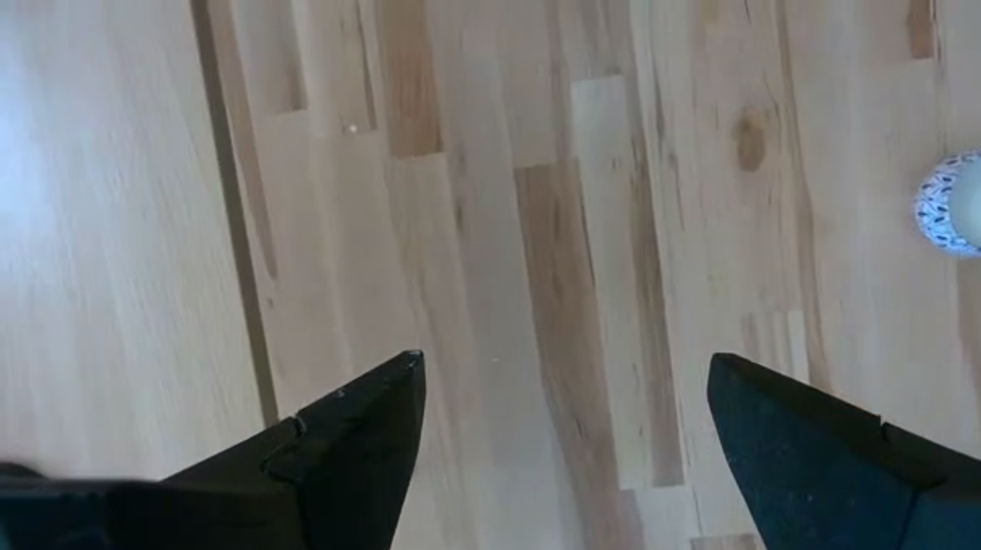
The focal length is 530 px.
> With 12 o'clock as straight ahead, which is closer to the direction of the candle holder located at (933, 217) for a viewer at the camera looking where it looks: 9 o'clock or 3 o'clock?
3 o'clock
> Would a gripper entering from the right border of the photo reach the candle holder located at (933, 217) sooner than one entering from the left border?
yes
